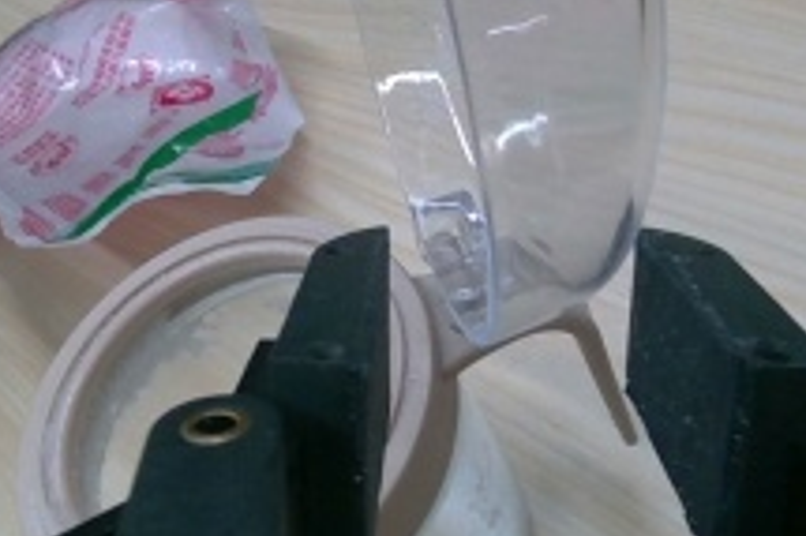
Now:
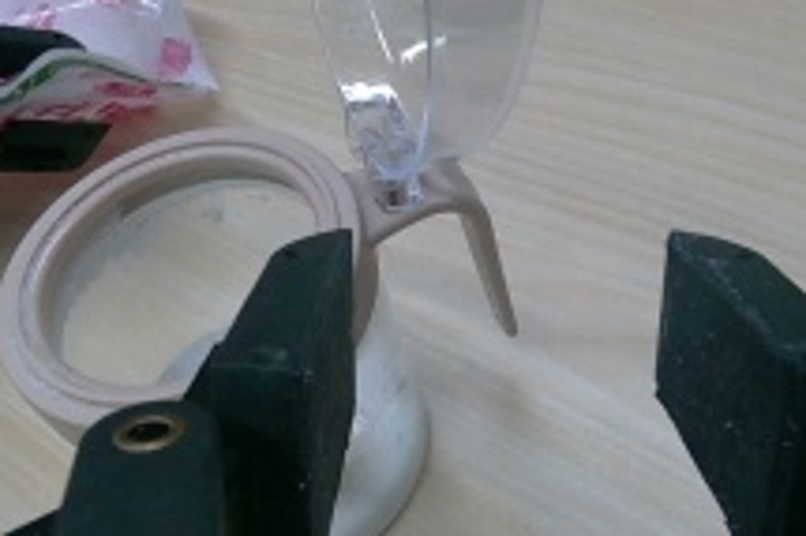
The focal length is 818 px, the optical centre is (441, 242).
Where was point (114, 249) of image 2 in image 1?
[160, 358]
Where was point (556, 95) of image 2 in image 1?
[685, 122]
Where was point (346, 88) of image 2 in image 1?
[412, 189]
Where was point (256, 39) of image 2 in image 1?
[349, 62]
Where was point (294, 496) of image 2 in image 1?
on the gripper
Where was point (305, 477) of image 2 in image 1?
on the gripper
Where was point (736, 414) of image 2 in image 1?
on the gripper
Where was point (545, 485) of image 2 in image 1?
out of view
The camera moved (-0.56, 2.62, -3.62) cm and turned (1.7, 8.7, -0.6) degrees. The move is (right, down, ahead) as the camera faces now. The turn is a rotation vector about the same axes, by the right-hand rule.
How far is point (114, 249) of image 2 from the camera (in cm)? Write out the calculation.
In image 1: (160, 358)
Lens distortion: small
Corrected for the turn = (160, 358) rotated by (-1.7, -8.7, 0.6) degrees = (9, 388)
Disparity in y = 388 - 249 = 139 px
Pixels from centre = 388 - 242 = 146 px
Depth = (focal length * move down - pixels from centre * move ahead) / disparity = (818 * 2.62 - 146 * (-3.62)) / 139 = (2143.16 - (-528.52)) / 139 = 2671.68 / 139 = 19.2 cm
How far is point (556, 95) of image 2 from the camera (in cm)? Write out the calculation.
In image 1: (685, 122)
Lens distortion: small
Corrected for the turn = (685, 122) rotated by (-1.7, -8.7, 0.6) degrees = (555, 152)
Disparity in y = 152 - 95 = 57 px
Pixels from centre = 152 - 242 = -90 px
Depth = (focal length * move down - pixels from centre * move ahead) / disparity = (818 * 2.62 - (-90) * (-3.62)) / 57 = (2143.16 - 325.8) / 57 = 1817.36 / 57 = 31.9 cm
